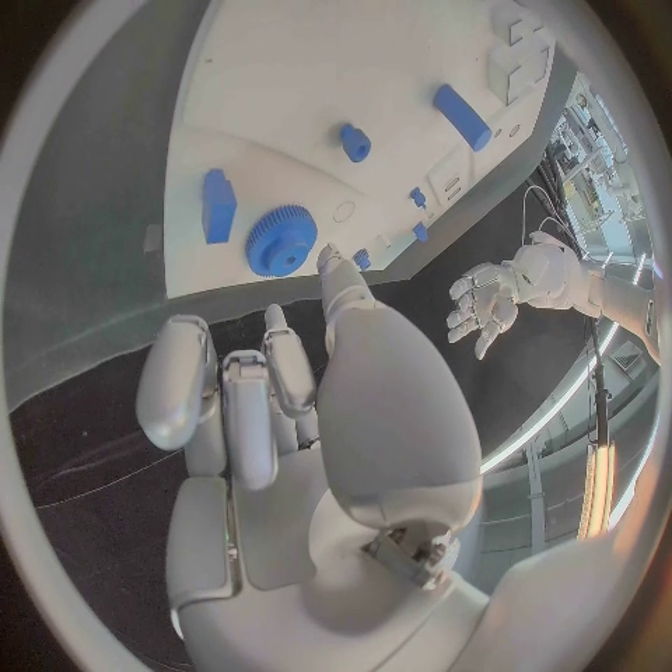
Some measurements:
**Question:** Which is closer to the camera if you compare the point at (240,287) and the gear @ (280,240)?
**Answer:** the gear @ (280,240)

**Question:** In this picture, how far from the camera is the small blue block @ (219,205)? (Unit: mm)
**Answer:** around 68 mm

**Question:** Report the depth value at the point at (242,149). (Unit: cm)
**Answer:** around 7 cm

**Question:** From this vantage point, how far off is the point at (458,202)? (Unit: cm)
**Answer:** around 28 cm

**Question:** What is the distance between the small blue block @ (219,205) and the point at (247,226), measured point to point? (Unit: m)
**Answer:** around 0.05 m

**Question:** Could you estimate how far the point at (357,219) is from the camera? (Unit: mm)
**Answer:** around 187 mm

